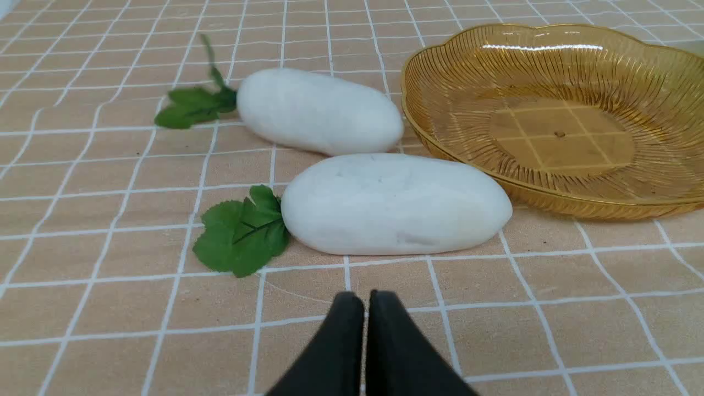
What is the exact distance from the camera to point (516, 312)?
0.26 m

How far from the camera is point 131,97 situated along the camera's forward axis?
1.433 feet

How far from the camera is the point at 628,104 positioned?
41.1 centimetres

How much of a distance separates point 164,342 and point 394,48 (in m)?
0.37

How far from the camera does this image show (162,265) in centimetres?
28.9

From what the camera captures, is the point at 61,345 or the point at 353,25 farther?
the point at 353,25

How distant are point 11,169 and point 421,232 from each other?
0.988 feet

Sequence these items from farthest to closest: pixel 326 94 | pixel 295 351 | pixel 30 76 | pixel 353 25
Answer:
pixel 353 25 > pixel 30 76 > pixel 326 94 > pixel 295 351

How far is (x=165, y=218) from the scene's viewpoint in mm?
319

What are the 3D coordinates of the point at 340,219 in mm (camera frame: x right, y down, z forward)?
(-7, 8, 254)

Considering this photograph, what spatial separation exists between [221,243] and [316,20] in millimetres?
359

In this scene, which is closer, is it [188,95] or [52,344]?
[52,344]

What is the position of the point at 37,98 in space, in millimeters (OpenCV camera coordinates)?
(-276, -92, 434)

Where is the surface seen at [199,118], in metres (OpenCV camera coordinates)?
(-0.125, -0.069, 0.402)

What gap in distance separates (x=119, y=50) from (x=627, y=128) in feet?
1.56

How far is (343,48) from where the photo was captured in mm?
511

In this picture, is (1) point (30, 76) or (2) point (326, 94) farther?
(1) point (30, 76)

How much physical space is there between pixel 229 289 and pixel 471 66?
0.29m

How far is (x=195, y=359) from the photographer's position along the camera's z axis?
24.2 cm

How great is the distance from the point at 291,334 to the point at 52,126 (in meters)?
0.29

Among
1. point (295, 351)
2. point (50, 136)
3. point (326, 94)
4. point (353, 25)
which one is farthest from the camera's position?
point (353, 25)

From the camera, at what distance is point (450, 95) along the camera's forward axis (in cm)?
42.4

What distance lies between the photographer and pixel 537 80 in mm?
439
